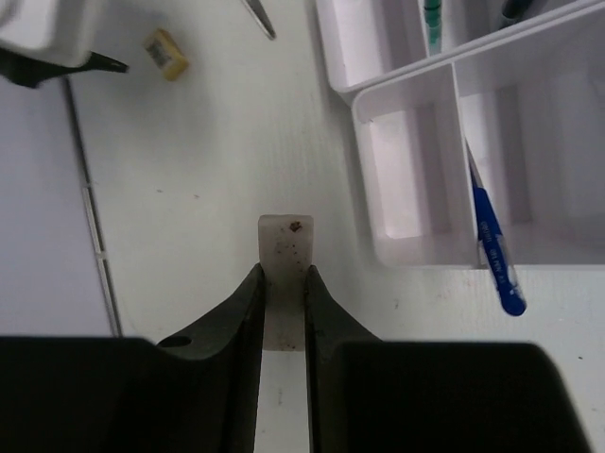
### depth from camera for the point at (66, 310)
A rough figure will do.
0.35 meters

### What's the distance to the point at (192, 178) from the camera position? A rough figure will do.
0.30 meters

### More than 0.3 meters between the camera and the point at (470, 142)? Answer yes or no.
No

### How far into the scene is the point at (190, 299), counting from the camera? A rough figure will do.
0.31 meters

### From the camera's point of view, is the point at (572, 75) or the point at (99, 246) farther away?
The point at (99, 246)

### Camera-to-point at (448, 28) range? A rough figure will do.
0.24 meters

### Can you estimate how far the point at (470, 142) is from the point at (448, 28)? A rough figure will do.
0.07 meters

